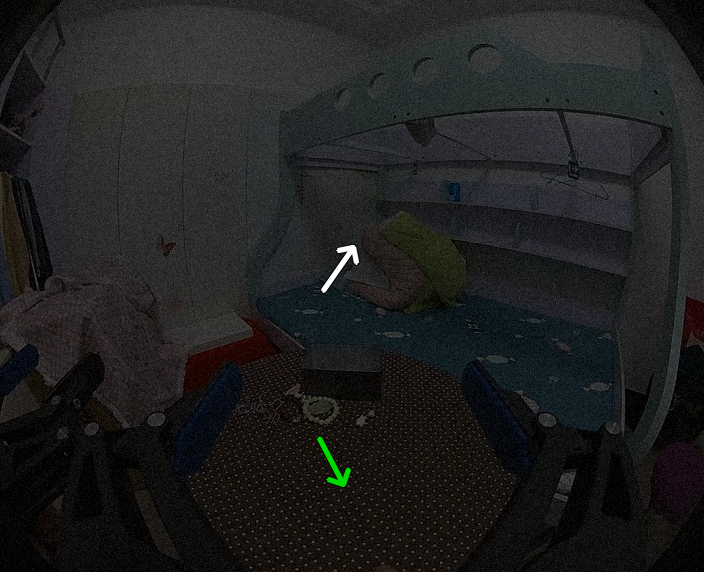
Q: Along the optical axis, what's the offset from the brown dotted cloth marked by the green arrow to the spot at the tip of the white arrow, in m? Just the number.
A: 1.9
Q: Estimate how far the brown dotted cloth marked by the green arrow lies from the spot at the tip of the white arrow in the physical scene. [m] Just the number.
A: 1.9
